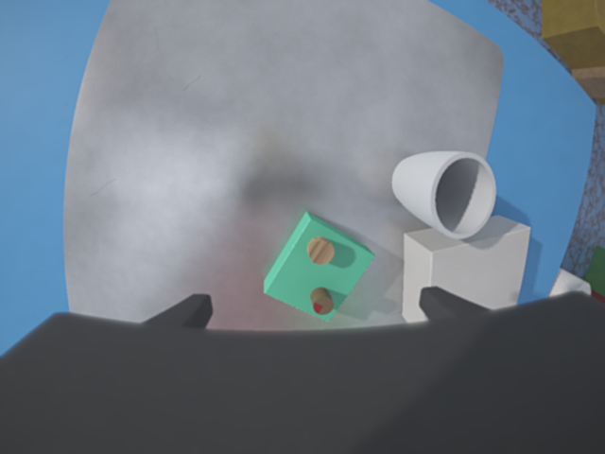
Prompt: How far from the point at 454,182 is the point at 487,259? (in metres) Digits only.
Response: 0.06

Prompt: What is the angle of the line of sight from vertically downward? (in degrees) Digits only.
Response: 17

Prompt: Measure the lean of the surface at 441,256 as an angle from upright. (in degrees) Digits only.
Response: 90

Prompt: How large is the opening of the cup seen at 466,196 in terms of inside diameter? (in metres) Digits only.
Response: 0.04

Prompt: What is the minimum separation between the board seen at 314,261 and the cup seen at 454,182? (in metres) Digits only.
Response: 0.04

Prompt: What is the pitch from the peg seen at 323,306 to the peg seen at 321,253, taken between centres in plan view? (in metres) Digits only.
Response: 0.04

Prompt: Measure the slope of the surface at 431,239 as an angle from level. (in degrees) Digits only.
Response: 90

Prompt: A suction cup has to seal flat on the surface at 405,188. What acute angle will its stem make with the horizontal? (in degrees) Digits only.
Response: 5

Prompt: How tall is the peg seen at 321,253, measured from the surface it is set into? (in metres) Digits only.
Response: 0.01

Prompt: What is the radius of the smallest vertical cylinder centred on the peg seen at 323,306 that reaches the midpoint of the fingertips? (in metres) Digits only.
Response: 0.05

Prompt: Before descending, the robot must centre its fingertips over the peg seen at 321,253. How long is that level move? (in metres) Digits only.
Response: 0.02

